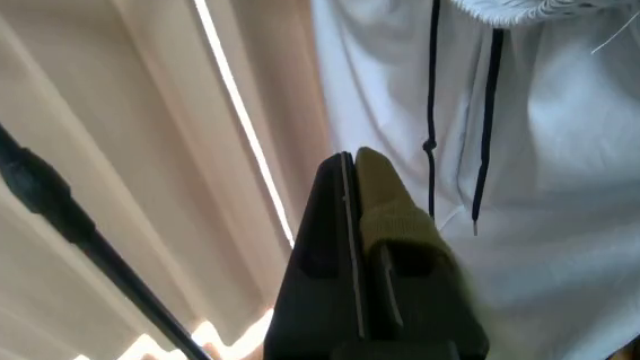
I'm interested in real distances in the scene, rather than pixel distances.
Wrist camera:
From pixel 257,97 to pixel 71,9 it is 0.236 m.
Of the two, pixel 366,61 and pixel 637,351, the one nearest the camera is pixel 366,61.
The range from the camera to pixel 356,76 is 0.410 m.
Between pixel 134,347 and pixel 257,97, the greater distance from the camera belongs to pixel 134,347.
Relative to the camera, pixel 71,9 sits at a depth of 0.436 m.
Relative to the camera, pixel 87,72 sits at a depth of 0.474 m.
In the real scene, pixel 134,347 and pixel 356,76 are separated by 0.990 m, point to point.
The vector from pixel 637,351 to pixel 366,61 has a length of 0.883 m.
